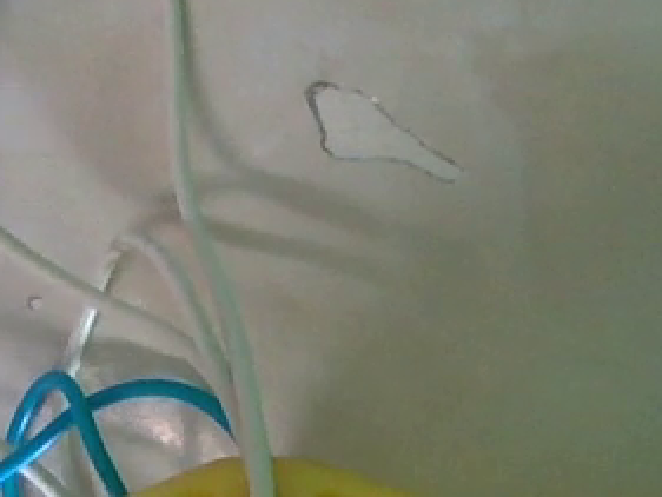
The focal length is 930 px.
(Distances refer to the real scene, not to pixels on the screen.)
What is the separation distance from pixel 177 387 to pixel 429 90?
0.04 m

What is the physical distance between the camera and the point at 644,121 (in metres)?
0.08

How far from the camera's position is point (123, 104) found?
0.10m

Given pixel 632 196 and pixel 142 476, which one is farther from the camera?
pixel 142 476

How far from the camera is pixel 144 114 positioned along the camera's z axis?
9.8 cm

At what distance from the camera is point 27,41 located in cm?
10.1

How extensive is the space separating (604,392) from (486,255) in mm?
16

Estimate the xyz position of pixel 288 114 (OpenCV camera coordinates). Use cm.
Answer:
(-0.4, -1.4, 9.3)

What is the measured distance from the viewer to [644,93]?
0.08 metres

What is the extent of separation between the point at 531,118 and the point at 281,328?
0.03m

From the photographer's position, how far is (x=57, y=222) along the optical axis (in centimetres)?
10.3

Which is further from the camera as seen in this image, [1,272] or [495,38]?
[1,272]

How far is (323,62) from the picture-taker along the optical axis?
91 millimetres

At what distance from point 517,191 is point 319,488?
0.03m

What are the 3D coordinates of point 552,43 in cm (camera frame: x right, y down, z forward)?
(2.0, -1.9, 8.5)

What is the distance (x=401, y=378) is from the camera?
3.73 inches

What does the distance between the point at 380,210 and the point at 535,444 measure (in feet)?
0.09

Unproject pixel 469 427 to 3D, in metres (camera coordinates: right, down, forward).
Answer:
(0.013, 0.017, 0.094)

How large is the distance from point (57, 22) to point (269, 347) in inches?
1.67

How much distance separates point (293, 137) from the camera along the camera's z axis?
94 millimetres
